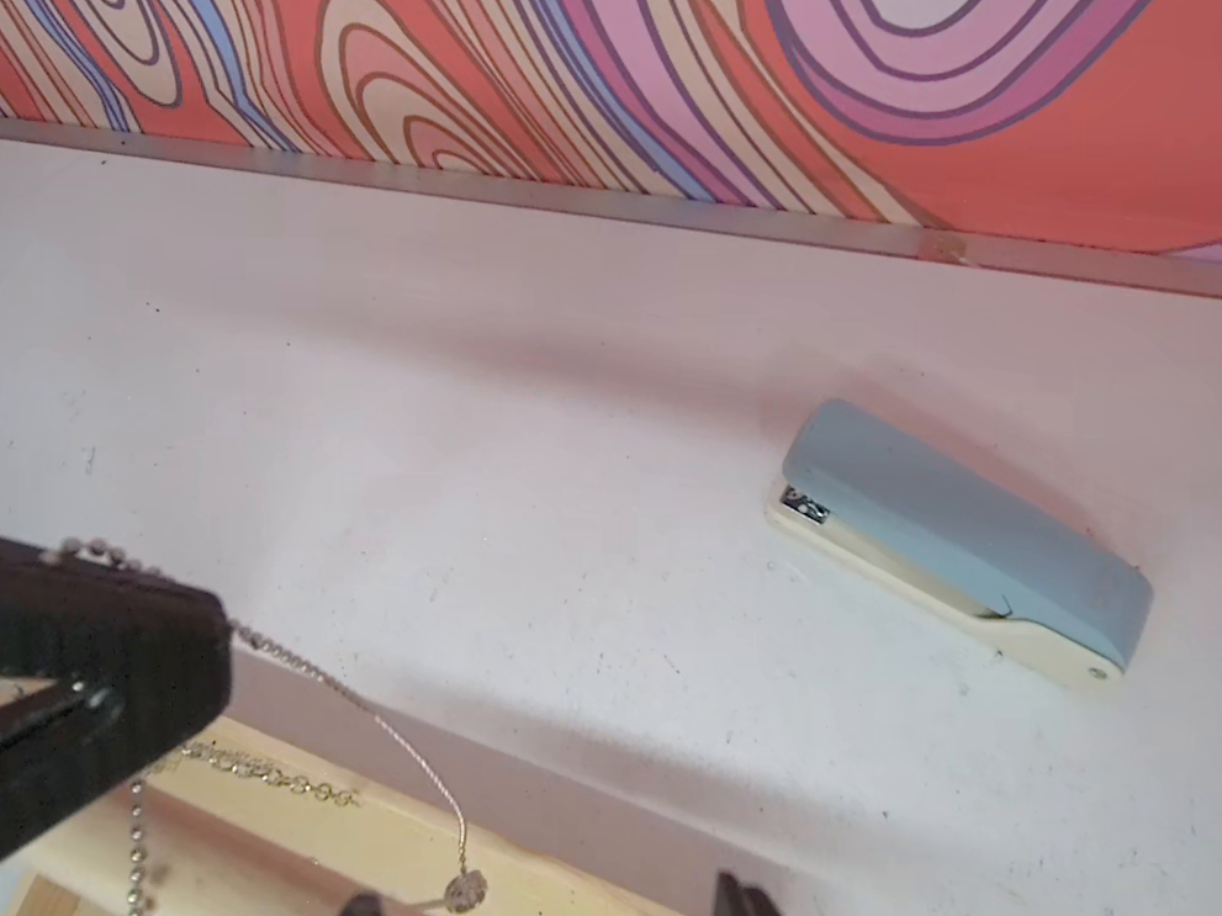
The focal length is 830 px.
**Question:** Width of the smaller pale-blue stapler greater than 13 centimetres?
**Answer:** No.

